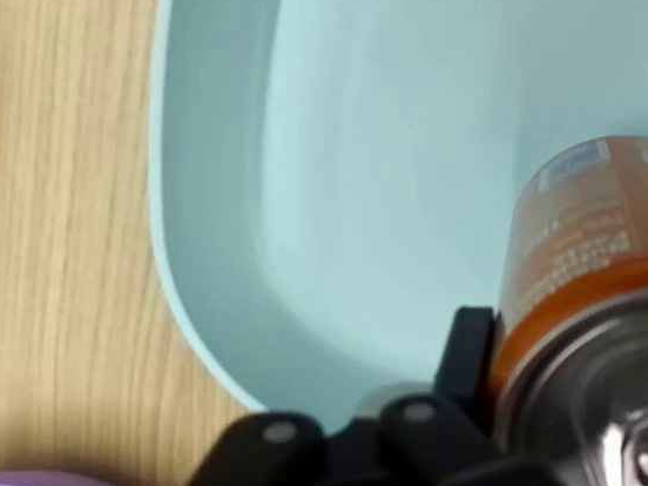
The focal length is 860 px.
The point at column 310, row 108 farther than the point at column 582, row 429 by? Use centimeters. Roughly is fine. Leave out the unit.
=> 12
Please verify whether the lens is less than 28 cm from the point at column 480, row 344.
=> yes
How far is the point at column 437, row 449 from where the picture was taken? Use centimeters. Roughly is fine. Leave out the unit.
=> 11
What's the camera depth reading for the point at column 384, row 231? Use centimeters. Roughly is fine. Leave out the unit.
=> 25
Depth estimate for the point at column 542, row 101, please. Use centimeters. Roughly is fine. Leave out the unit.
=> 23
